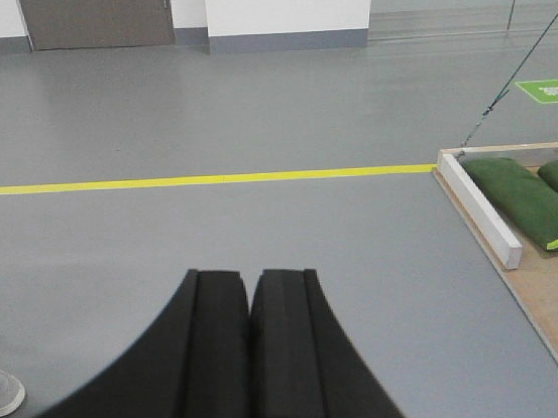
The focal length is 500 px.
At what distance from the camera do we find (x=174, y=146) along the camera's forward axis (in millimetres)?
2048

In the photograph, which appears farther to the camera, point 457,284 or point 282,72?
point 282,72

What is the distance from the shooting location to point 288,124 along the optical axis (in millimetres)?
2185

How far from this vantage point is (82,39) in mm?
3118

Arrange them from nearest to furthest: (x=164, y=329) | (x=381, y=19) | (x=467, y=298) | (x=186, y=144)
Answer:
(x=164, y=329) < (x=467, y=298) < (x=186, y=144) < (x=381, y=19)

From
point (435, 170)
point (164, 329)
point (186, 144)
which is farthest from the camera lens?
point (186, 144)

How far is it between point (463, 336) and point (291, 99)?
4.902ft

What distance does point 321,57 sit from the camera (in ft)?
9.384

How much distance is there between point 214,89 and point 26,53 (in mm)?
1493

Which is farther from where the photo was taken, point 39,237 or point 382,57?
point 382,57

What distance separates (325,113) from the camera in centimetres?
226.1

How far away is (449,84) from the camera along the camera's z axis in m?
2.492

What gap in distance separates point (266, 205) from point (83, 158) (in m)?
0.840

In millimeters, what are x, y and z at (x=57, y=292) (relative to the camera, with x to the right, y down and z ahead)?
(-616, 232, 1371)

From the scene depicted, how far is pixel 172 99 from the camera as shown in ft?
8.041

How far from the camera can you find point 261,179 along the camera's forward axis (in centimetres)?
180.8

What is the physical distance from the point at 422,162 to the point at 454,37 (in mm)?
1567

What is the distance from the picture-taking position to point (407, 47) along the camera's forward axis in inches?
115.64

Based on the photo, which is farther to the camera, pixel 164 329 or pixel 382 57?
pixel 382 57

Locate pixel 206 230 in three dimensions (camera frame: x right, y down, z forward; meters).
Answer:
(-0.233, 0.068, 1.581)

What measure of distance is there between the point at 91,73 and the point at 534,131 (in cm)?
229.8

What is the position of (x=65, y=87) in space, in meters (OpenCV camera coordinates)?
(-1.171, -0.668, 2.633)

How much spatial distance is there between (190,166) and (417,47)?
5.698ft
